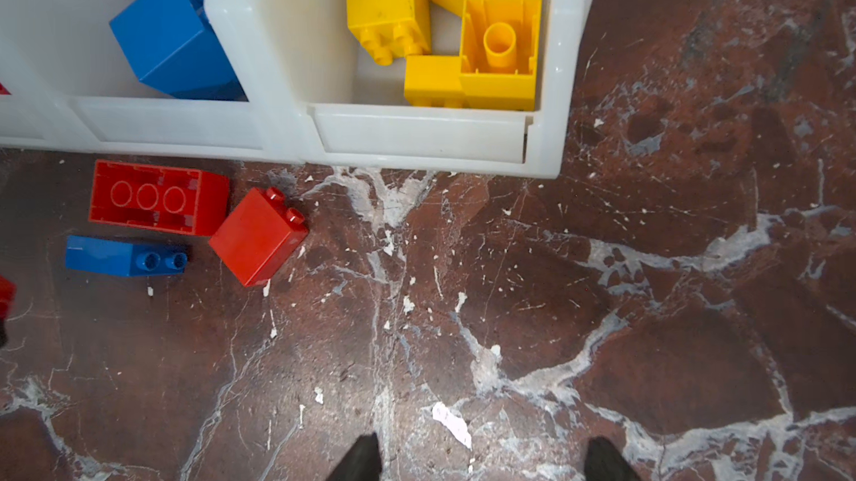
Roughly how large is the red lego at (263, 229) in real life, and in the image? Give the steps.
True size ≈ 4.2 cm
Edge pixels: (230, 270), (284, 205)
Size in the image = sqrt((284 - 230)^2 + (270 - 205)^2) = 85 px
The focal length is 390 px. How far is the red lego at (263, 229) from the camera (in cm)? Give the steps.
Distance from the camera = focal length * true size / size in the image = 390 * 4.2 / 85 = 19.3 cm
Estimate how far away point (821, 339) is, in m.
0.177
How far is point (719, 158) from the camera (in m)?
0.186
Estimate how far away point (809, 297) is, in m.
0.178
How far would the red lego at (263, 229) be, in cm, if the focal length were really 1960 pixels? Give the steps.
Distance from the camera = focal length * true size / size in the image = 1960 * 4.2 / 85 = 96.8 cm
